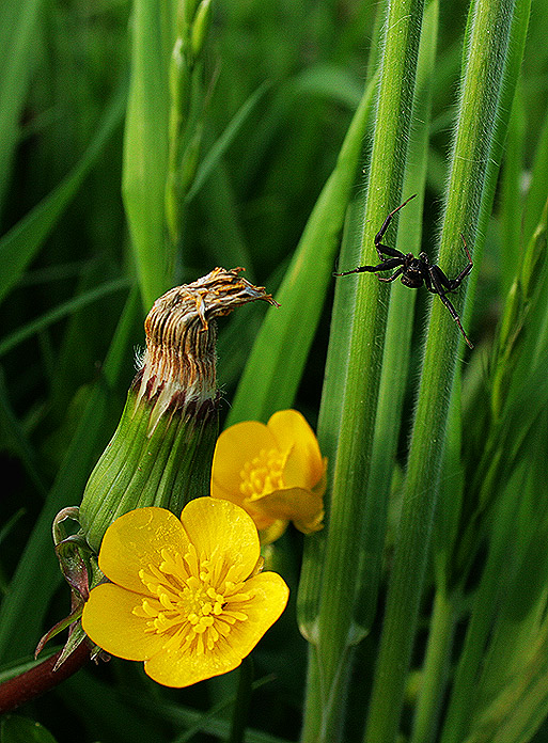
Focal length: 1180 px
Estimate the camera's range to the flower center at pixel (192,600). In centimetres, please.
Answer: 12.0 centimetres
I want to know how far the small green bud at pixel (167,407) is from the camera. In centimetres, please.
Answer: 12.0 centimetres
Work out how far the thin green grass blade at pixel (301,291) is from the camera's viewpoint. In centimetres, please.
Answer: 16.7 centimetres
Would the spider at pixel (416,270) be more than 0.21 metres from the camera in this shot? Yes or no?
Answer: no
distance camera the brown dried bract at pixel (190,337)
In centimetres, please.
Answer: 11.8 centimetres
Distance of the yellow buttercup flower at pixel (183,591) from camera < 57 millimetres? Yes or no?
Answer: no
